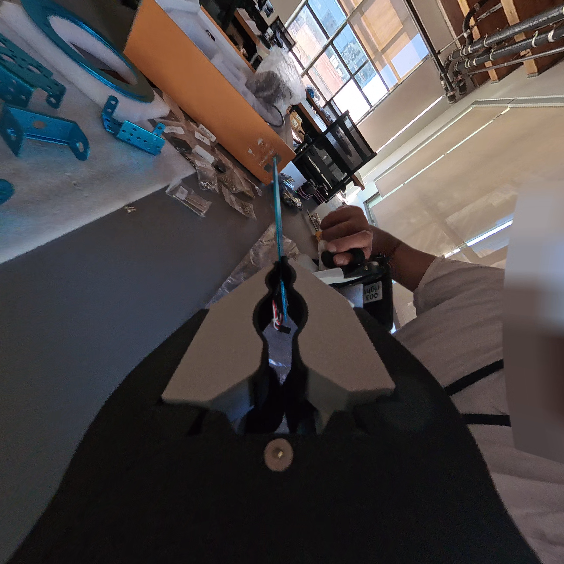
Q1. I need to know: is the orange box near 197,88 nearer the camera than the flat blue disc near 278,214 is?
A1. No.

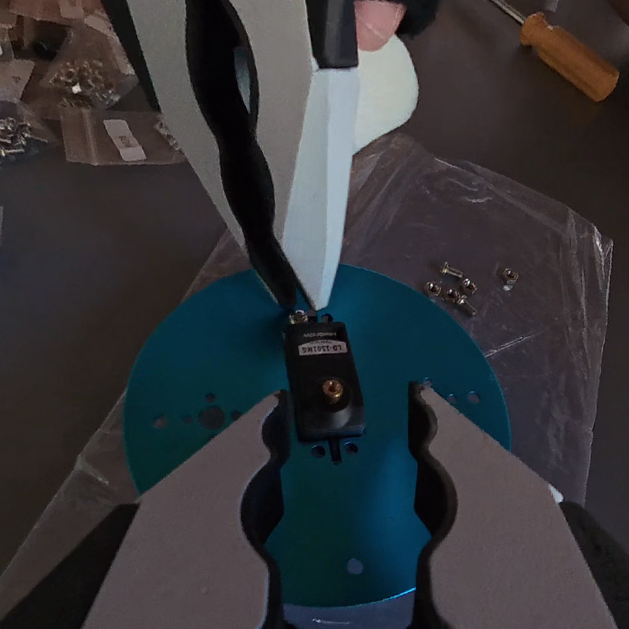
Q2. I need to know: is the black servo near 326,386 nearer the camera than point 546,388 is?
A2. Yes.

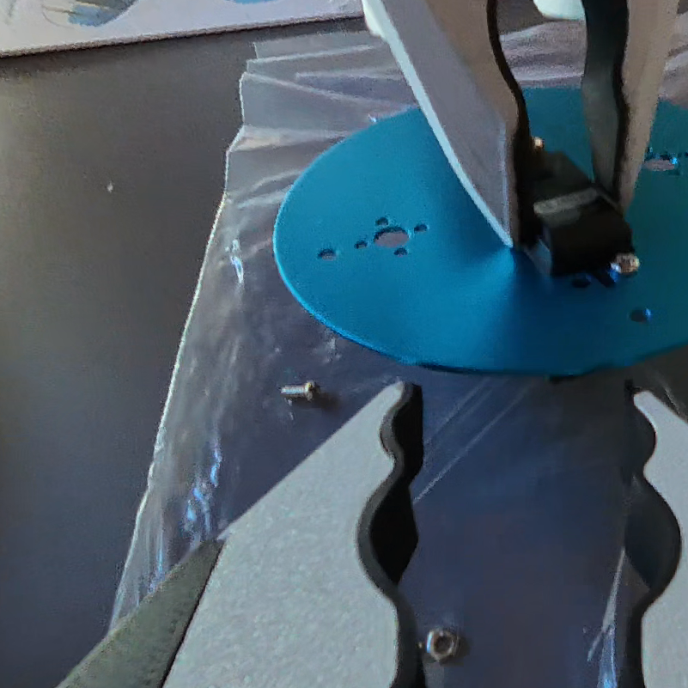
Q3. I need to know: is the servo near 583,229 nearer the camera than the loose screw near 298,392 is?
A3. Yes.

